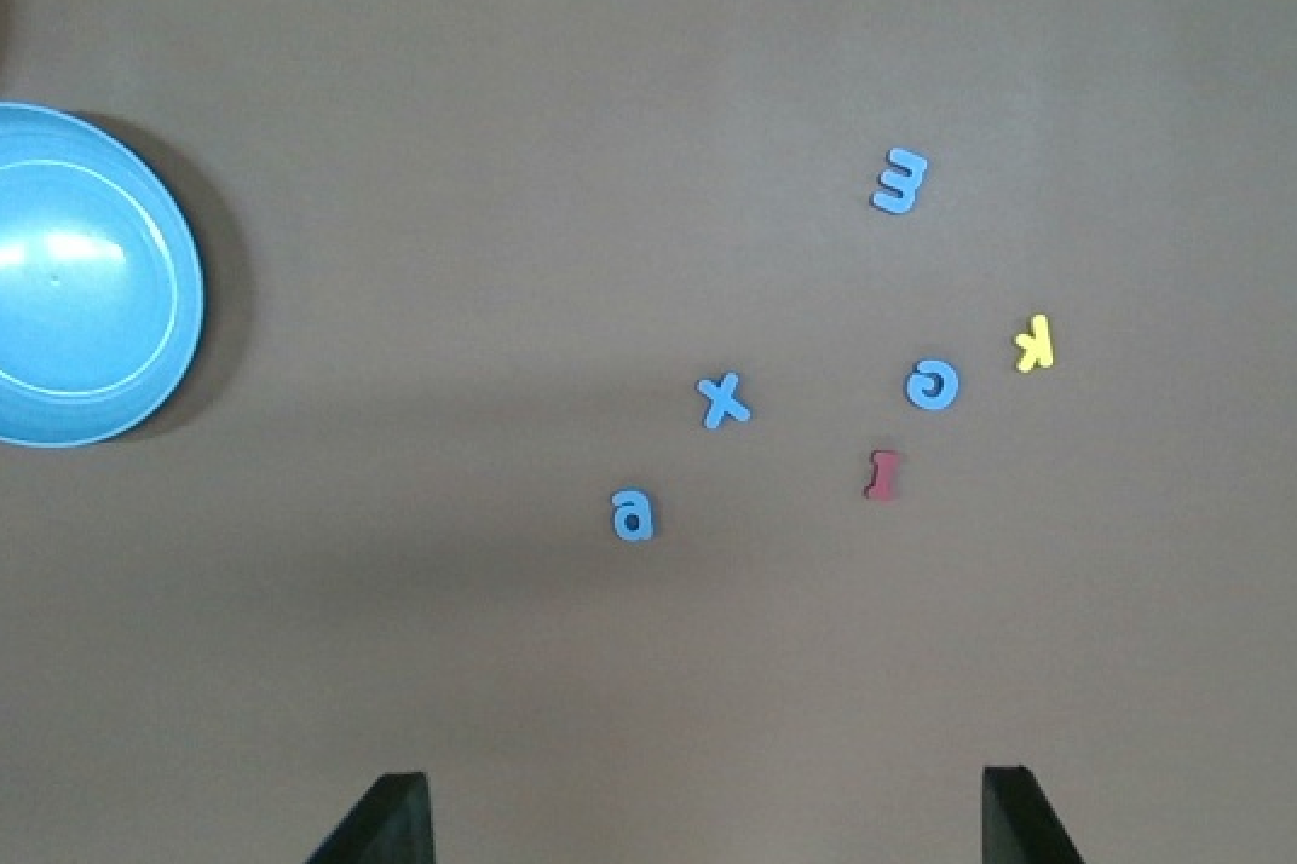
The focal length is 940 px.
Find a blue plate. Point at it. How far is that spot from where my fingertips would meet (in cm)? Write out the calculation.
Where the fingertips would meet: at (707, 783), depth ~ 16.4 cm
Blue plate: at (95, 262), depth ~ 55.9 cm
Forward = object depth - fingertip depth = 55.9 - 16.4 = 39.5 cm
Right of the fingertips ~ -39.5 cm
Down from the fingertips ~ -16.8 cm
Distance = sqrt(forward**2 + right**2 + down**2) = sqrt(39.5**2 + (-39.5)**2 + (-16.8)**2) = 58.3 cm
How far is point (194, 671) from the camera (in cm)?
61.4
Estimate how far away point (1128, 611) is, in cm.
62.9
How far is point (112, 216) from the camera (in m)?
0.554
